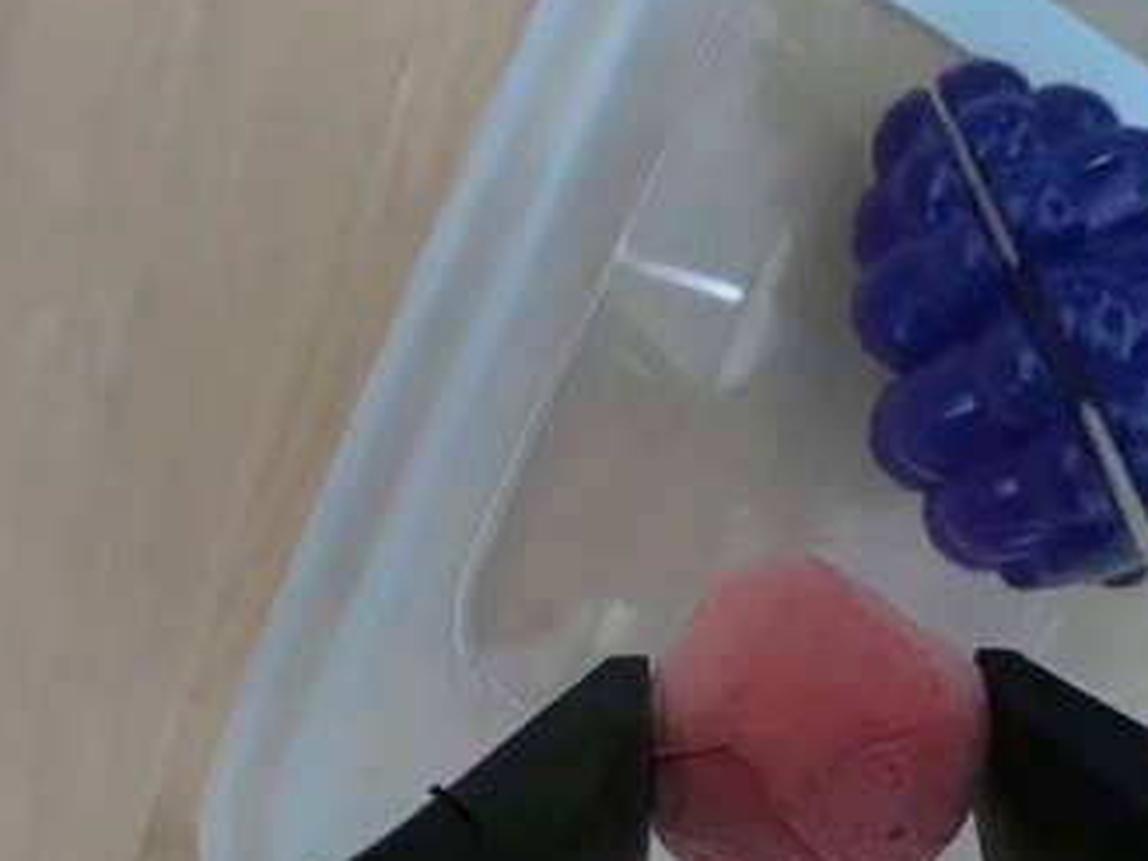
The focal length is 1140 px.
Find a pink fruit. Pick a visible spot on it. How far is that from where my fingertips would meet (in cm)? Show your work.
Where the fingertips would meet: pixel (805, 697), depth ≈ 10.9 cm
Pink fruit: pixel (813, 736), depth ≈ 9.3 cm
Ahead = object depth - fingertip depth = 9.3 - 10.9 = -1.6 cm
Right of the fingertips ≈ -0.1 cm
Down from the fingertips ≈ 0.1 cm
Straight-line distance = √(ahead² + right² + down²) = √((-1.6)² + (-0.1)² + 0.1²) = 1.6 cm
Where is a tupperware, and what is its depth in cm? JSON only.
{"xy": [418, 537], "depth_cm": 14.9}
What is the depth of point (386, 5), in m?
0.137
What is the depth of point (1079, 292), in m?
0.122
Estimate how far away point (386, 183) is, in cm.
14.1
